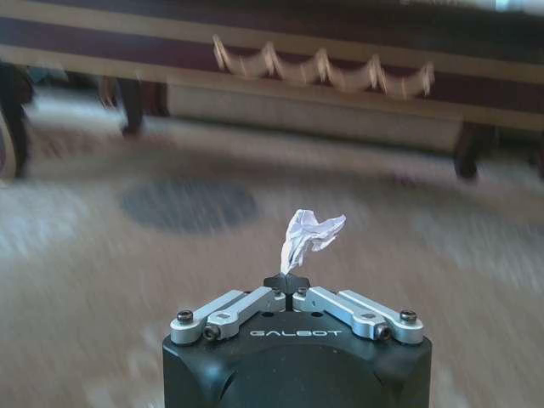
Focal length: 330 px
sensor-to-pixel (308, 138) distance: 1.912 m
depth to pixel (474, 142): 1.373 m
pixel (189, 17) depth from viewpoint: 0.668 m
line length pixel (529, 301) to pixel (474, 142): 0.950 m
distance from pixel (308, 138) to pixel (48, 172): 1.320 m
